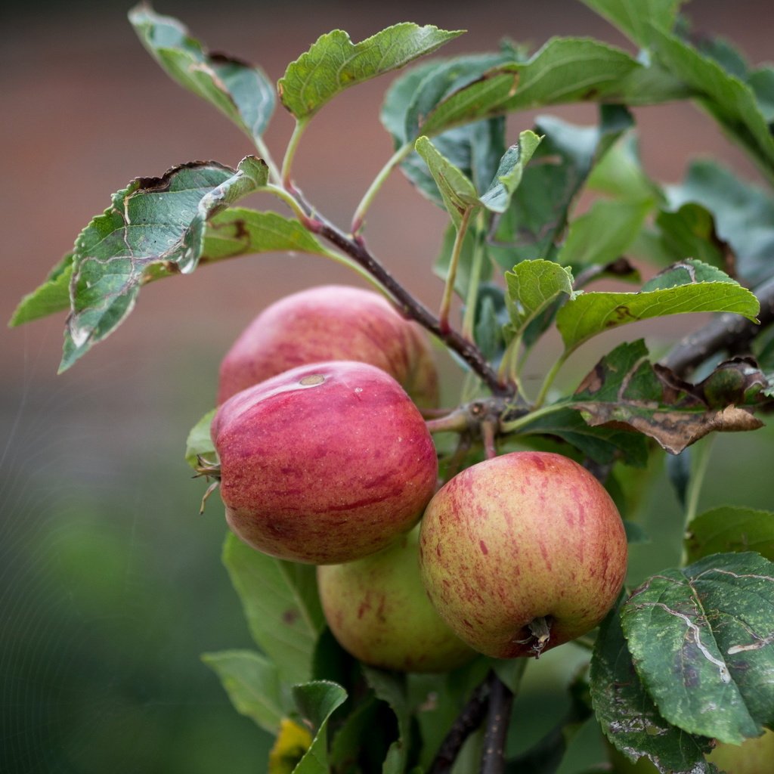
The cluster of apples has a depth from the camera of 42.9 cm.
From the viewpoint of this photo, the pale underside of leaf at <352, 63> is 45.0 cm away.
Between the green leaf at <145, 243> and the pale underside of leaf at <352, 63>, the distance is 9.4 cm.
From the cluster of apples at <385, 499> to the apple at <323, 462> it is 2.2 cm.
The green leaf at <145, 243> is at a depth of 40.9 cm.
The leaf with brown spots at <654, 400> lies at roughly 44.7 cm from the camera.
